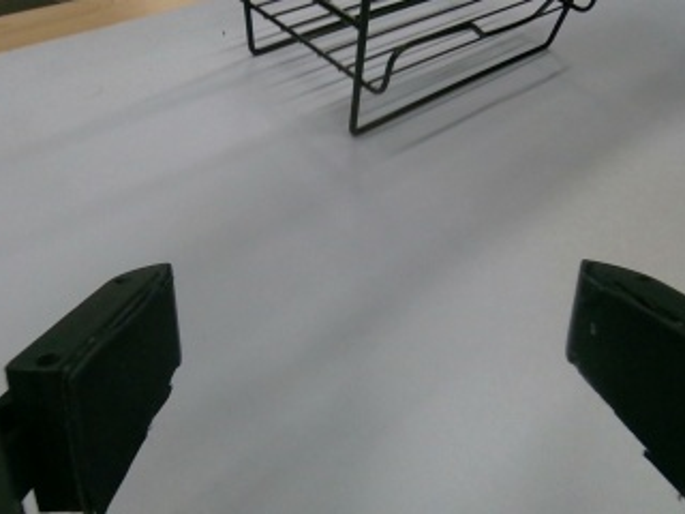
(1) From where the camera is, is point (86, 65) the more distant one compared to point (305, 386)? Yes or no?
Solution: yes
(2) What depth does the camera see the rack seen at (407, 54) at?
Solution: I'd estimate 32.5 centimetres.
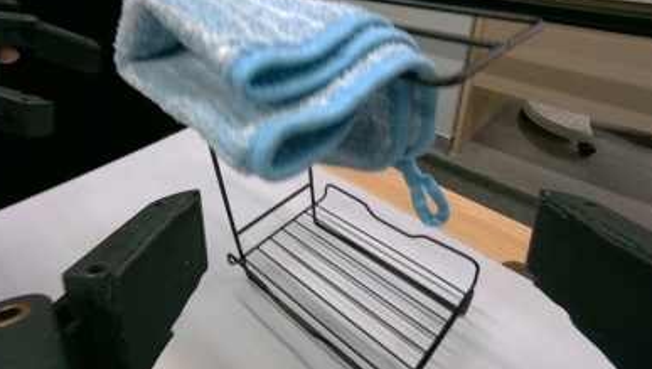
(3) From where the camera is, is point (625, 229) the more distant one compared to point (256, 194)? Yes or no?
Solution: no
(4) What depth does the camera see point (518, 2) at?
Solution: I'd estimate 85.9 centimetres.
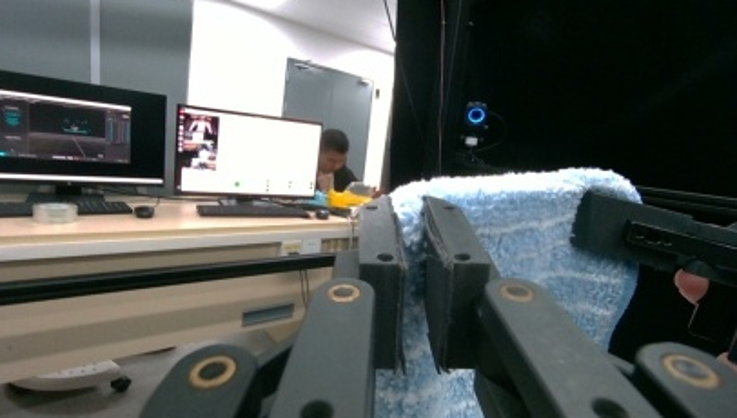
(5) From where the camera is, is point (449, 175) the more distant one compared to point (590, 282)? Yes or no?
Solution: yes
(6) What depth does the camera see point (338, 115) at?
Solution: I'd estimate 492.5 centimetres.
